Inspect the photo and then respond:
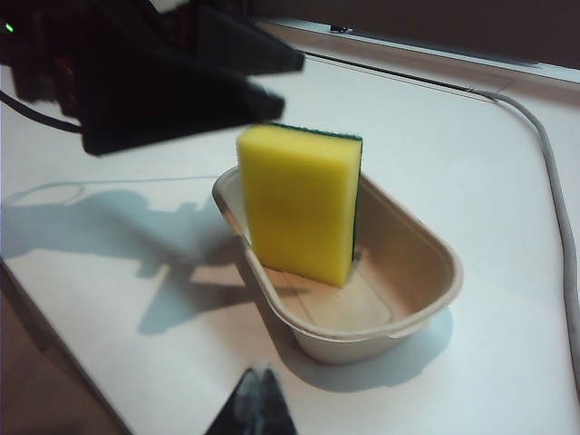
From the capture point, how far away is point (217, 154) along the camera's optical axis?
450mm

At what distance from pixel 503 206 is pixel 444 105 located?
0.231 m

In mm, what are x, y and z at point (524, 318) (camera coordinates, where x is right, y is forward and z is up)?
(146, 264, -65)

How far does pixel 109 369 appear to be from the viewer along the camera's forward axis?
0.786ft

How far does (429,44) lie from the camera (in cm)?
73.7

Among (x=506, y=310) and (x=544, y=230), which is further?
(x=544, y=230)

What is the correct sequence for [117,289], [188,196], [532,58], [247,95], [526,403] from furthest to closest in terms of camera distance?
[532,58]
[188,196]
[117,289]
[526,403]
[247,95]

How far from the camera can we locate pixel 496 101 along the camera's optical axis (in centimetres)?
55.8

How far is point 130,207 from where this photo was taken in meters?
0.371

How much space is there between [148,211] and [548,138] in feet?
1.428

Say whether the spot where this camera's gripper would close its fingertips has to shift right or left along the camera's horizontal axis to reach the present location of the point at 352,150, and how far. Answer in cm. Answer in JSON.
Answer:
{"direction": "right", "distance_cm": 4.1}

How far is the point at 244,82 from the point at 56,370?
0.203 meters

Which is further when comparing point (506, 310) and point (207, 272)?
point (207, 272)

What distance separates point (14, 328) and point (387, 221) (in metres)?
0.262

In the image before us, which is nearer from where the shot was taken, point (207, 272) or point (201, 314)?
point (201, 314)

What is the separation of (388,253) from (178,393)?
16.0 centimetres

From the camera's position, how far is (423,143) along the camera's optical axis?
46.1 centimetres

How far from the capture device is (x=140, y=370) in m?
0.239

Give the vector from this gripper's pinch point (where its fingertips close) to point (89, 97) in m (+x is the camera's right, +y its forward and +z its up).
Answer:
(-0.075, 0.074, 0.086)

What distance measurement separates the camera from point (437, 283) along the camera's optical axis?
0.243 metres

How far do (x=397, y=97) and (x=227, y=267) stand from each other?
1.274 feet

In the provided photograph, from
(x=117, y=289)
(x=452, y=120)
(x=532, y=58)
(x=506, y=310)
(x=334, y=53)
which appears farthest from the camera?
(x=334, y=53)

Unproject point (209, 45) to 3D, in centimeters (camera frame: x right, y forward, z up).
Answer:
(-5.2, 25.1, 10.3)

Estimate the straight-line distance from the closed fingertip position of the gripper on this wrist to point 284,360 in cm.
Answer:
15.4

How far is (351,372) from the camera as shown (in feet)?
0.772

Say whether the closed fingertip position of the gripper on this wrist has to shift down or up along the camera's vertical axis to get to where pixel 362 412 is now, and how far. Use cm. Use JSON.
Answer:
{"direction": "down", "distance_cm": 6.6}

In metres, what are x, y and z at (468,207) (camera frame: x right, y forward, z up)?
(0.151, 0.362, 0.007)
